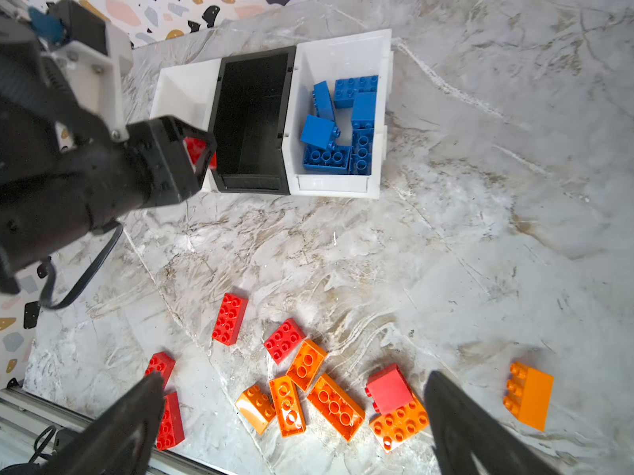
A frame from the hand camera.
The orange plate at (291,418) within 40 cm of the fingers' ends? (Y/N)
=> Y.
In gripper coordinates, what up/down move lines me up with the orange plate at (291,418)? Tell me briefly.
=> Go 26.4 cm down.
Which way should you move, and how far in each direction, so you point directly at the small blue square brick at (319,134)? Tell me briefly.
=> 3.7 cm right and 4.0 cm up, then it's aligned.
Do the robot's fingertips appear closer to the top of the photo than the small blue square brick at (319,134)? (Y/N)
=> N.
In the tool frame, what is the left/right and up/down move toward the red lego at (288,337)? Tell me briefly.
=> Go 0.5 cm left and 18.4 cm down.
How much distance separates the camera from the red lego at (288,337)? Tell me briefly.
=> Approximately 35.1 cm.
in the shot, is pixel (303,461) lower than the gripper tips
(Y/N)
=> Y.
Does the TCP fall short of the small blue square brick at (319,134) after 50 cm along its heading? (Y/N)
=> N.
